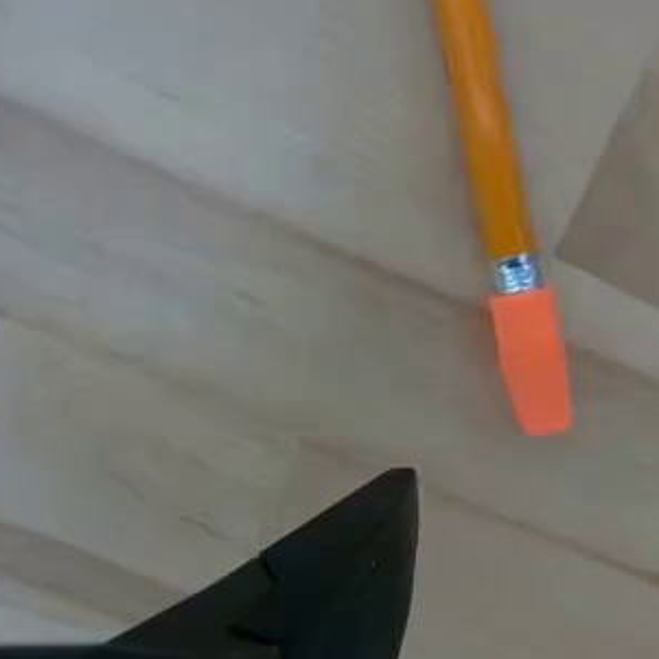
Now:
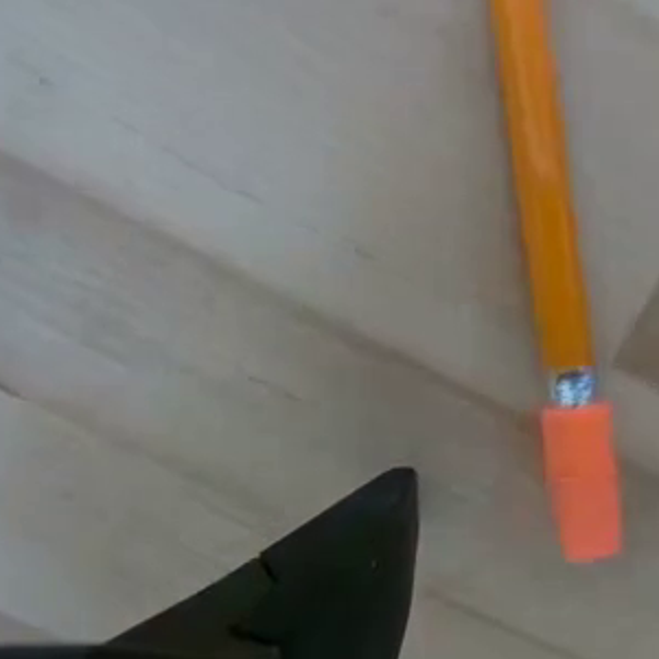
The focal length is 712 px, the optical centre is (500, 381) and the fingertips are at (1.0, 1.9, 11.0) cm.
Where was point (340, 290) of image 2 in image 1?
[291, 197]
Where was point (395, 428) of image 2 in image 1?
[355, 324]
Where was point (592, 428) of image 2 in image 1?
[538, 312]
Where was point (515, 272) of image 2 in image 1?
[455, 169]
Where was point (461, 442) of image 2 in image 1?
[415, 331]
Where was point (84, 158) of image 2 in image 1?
[45, 84]
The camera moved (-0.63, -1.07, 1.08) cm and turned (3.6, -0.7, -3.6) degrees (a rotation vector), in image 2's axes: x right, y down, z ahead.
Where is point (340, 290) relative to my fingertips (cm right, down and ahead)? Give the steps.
Match in image 1: (291, 197)
Lens distortion: small
Corrected for the turn = (291, 197) rotated by (-3.6, 0.7, 3.6) degrees = (314, 232)
Shift in y = 232 - 290 = -58 px
Pixels from centre = 232 - 381 = -149 px
Depth = (focal length · move down - pixels from centre · move ahead) / shift = (712 · (-1.07) - (-149) · 1.08) / (-58) = (-761.84 - (-160.92)) / (-58) = -600.92 / (-58) = 10.4 cm
Right of the camera = (x - centre x) · depth / focal length = (340 - 500) · 10.4 / 712 = -2.3 cm
Down from the camera = (y - centre y) · depth / focal length = (290 - 381) · 10.4 / 712 = -1.3 cm
Offset = (right, down, depth) - fingertips = (-2.3, -1.3, 10.4) - (1.0, 1.9, 11.0) = (-3.3, -3.2, -0.6) cm
Between the fingers? no
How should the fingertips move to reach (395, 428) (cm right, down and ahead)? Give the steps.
Match in image 1: (355, 324)
Lens distortion: small
Corrected for the turn = (355, 324) rotated by (-3.6, 0.7, 3.6) degrees = (367, 360)
Shift in y = 360 - 428 = -68 px
Pixels from centre = 360 - 381 = -21 px
Depth = (focal length · move down - pixels from centre · move ahead) / shift = (712 · (-1.07) - (-21) · 1.08) / (-68) = (-761.84 - (-22.68)) / (-68) = -739.16 / (-68) = 10.9 cm
Right of the camera = (x - centre x) · depth / focal length = (395 - 500) · 10.9 / 712 = -1.6 cm
Down from the camera = (y - centre y) · depth / focal length = (428 - 381) · 10.9 / 712 = 0.7 cm
Offset = (right, down, depth) - fingertips = (-1.6, 0.7, 10.9) - (1.0, 1.9, 11.0) = (-2.6, -1.2, -0.1) cm
Between the fingers? maybe
